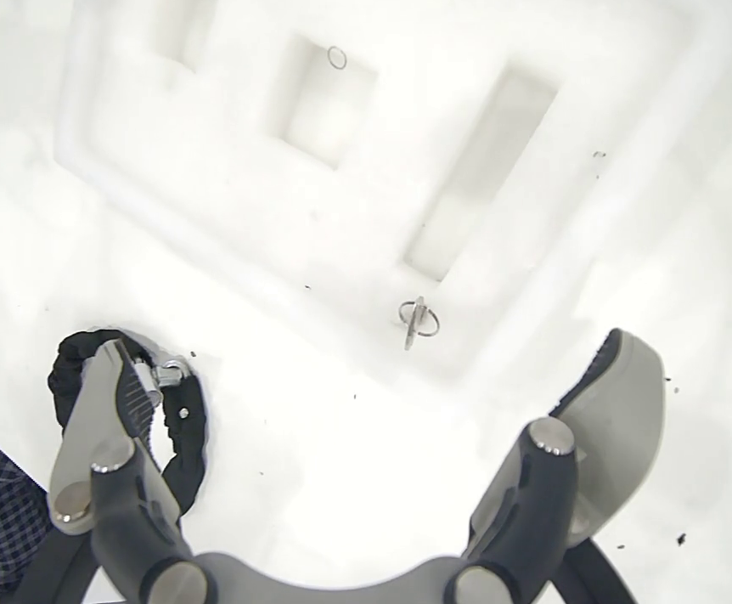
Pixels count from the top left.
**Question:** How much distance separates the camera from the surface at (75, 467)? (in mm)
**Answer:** 82 mm

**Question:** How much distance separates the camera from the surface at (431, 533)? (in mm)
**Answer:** 265 mm

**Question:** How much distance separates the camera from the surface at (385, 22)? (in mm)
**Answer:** 177 mm

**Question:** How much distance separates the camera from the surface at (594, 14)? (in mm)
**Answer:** 149 mm

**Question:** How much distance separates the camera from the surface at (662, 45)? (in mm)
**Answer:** 142 mm

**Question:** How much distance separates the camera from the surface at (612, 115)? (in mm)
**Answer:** 154 mm

